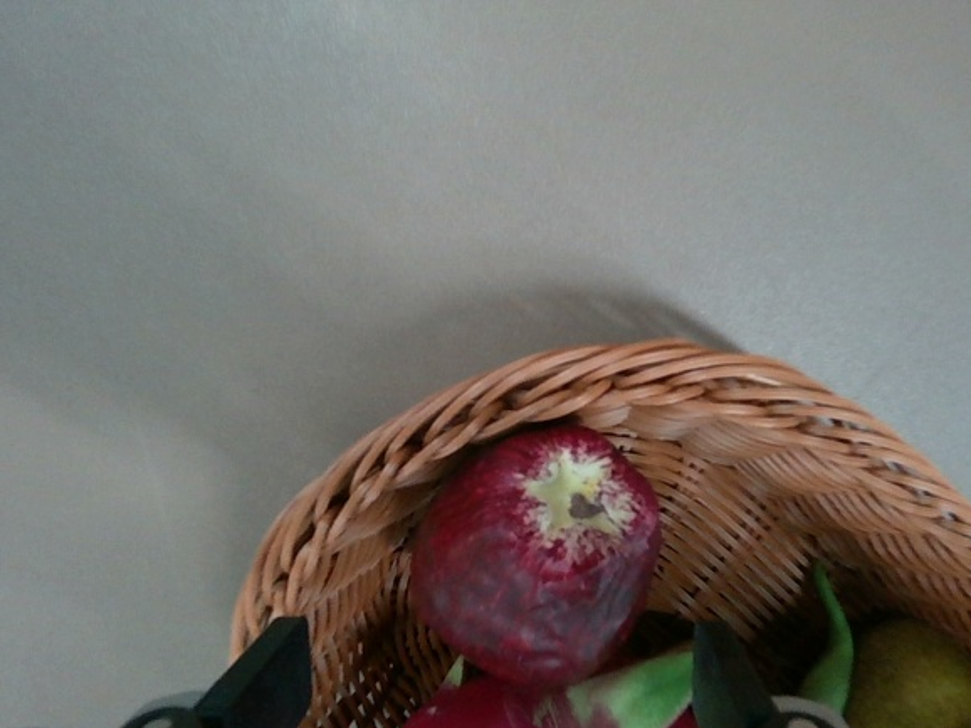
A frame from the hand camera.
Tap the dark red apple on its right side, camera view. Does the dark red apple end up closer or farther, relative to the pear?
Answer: Farther.
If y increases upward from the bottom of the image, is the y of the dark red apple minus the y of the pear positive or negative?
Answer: Positive.
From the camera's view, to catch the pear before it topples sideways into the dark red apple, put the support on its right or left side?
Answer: Left.
